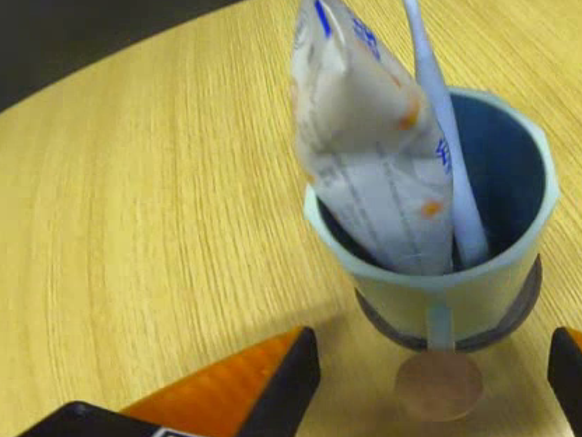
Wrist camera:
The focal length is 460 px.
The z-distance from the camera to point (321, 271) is 29.8cm.
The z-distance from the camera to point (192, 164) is 38.4cm.
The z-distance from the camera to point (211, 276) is 32.3cm.
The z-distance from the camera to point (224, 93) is 39.8cm.
